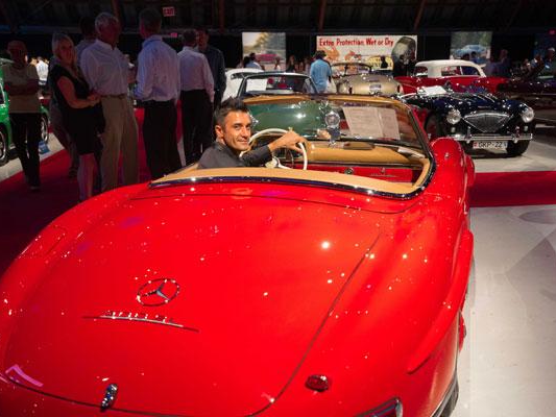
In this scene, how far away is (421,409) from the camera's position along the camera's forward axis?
1553 mm

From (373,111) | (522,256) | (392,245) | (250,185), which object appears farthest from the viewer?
(522,256)

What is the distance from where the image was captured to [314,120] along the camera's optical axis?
4.53 metres

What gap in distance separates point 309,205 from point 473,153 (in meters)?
7.06

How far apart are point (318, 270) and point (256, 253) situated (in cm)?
24

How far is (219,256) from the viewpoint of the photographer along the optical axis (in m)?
1.92

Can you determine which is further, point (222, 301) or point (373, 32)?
point (373, 32)

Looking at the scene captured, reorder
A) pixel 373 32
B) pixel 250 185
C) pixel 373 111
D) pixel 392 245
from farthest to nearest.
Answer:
pixel 373 32, pixel 373 111, pixel 250 185, pixel 392 245

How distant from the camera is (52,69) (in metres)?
4.77

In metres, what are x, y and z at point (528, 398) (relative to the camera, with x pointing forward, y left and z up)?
(2.29, -1.09, -0.83)

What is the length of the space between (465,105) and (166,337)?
7087mm

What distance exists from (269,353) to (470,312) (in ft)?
6.45

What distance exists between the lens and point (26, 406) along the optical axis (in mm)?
1471

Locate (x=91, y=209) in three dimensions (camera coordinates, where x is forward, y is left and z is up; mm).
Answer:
(2585, 900, -3)

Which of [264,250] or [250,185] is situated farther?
[250,185]

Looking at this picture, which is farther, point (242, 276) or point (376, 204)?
point (376, 204)

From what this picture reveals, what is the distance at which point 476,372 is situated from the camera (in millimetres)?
2489

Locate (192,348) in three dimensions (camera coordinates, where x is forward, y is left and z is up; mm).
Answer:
(1522, 244, -400)

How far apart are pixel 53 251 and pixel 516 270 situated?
9.81 feet

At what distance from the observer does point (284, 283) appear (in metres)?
1.77

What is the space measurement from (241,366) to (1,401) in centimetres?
69

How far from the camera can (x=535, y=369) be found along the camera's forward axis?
98.7 inches

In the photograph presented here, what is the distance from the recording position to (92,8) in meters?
22.2
